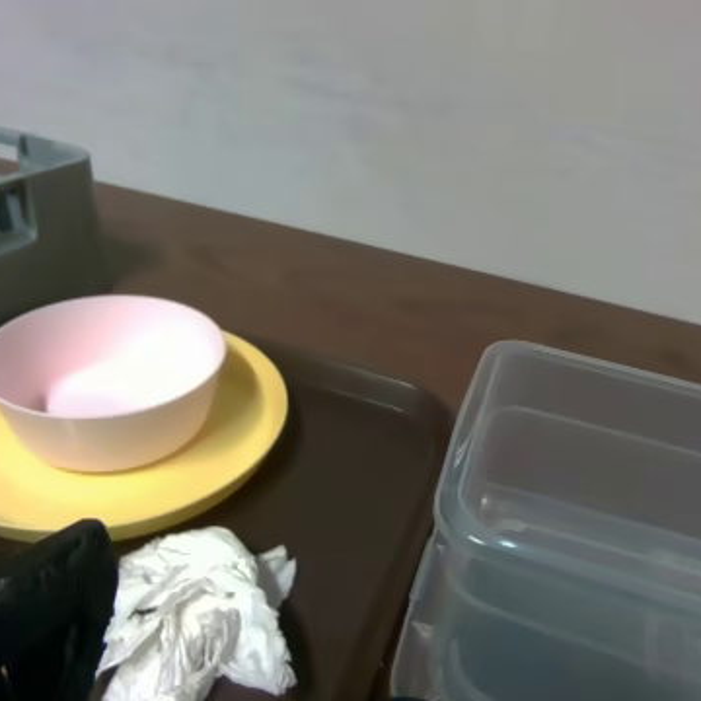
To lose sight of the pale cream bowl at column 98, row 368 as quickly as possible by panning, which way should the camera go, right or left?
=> right
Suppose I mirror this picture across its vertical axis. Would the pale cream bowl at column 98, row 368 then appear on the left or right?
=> right
